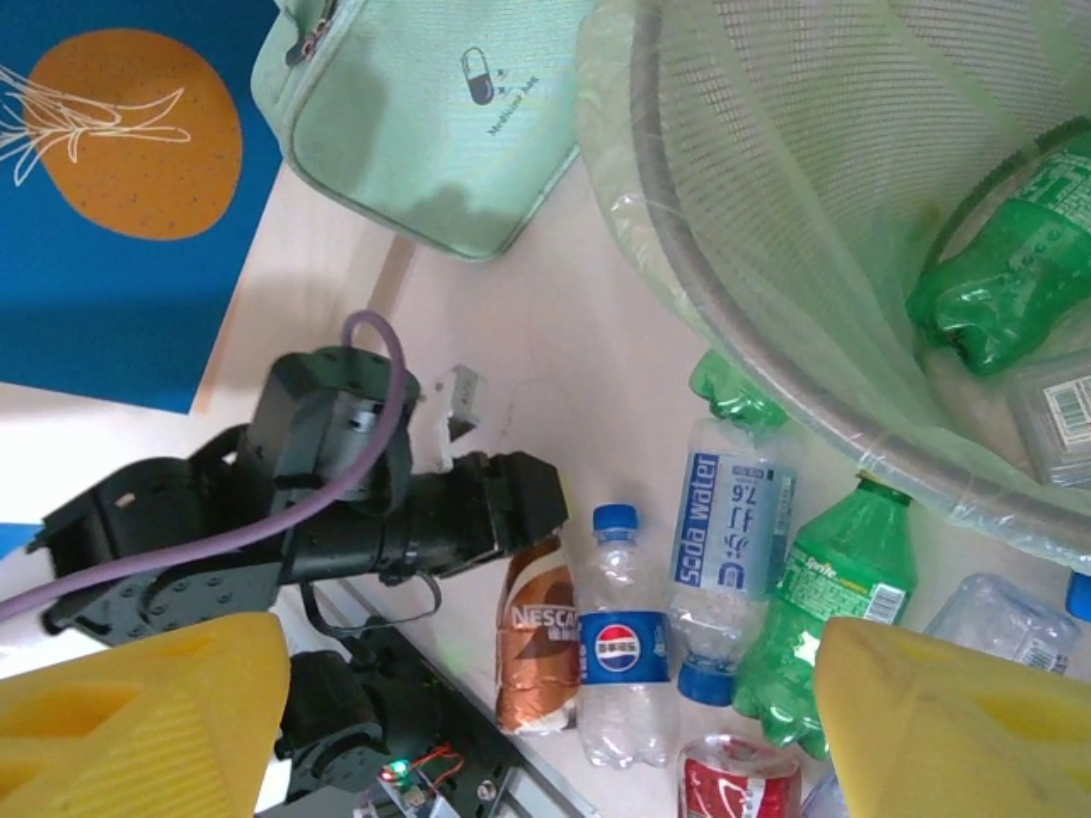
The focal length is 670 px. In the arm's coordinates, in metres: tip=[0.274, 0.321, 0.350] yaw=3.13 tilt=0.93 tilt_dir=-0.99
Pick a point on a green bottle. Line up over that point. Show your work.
Green bottle: pixel (1006, 282)
Where the gripper would land: (925, 606)
Offset right in the picture ~ 0.060 m
Offset up in the picture ~ 0.150 m
Picture right, in the arm's axes = (cos(yaw), sin(yaw)) = (cos(3.13), sin(3.13)) = (-1.000, 0.012)
Picture up, in the arm's axes = (-sin(yaw), cos(yaw)) = (-0.012, -1.000)
Move = offset right * picture right + offset up * picture up = 0.060 * (-1.000, 0.012) + 0.150 * (-0.012, -1.000) = (-0.062, -0.149) m
Target = tip + move = (0.274, 0.321) + (-0.062, -0.149) = (0.212, 0.172) m
Distance to move = sqrt((-0.062)**2 + (-0.149)**2) = 0.161 m
Already lined up (within 0.02 m)? 0.161 >= 0.02, so no
